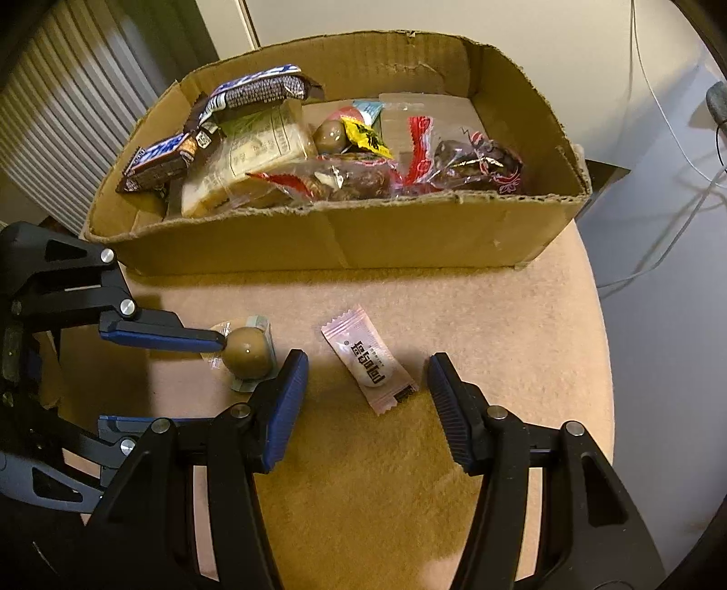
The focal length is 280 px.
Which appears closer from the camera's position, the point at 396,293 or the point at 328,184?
the point at 328,184

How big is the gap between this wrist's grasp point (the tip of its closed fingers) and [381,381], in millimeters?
13

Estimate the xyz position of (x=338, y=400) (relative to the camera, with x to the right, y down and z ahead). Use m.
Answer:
(-0.012, 0.052, 0.120)

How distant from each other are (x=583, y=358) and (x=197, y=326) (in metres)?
0.213

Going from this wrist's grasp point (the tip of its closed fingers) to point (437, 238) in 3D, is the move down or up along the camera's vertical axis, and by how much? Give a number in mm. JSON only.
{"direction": "up", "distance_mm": 55}

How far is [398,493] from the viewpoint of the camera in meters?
0.102

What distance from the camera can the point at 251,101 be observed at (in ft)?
0.384

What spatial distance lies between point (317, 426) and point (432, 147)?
14.0 centimetres

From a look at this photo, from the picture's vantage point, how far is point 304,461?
0.111 metres

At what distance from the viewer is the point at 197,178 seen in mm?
127

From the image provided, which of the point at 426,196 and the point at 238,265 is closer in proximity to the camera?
the point at 426,196

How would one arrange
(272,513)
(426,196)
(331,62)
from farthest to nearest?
(331,62) → (272,513) → (426,196)

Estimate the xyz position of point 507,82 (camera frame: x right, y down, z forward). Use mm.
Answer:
(93, -133, 127)

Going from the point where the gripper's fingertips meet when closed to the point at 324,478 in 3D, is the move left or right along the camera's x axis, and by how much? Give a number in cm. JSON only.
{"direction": "left", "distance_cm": 2.0}

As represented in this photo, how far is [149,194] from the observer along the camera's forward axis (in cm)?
14.9

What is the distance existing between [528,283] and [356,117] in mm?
148

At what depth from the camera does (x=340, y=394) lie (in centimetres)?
12.1

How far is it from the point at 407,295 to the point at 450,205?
61 millimetres

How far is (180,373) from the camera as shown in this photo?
0.129 metres

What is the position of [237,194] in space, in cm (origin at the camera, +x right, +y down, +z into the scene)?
(-6.5, -4.7, 12.7)

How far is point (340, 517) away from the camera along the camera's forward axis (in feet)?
0.325

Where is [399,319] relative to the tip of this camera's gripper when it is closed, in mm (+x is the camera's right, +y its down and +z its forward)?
(15, -21, 1)

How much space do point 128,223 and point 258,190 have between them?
0.104 m

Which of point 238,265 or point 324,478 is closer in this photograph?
point 324,478

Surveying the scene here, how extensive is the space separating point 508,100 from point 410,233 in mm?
132

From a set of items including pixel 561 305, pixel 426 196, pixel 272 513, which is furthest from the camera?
pixel 561 305

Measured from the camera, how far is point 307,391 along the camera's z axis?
0.122m
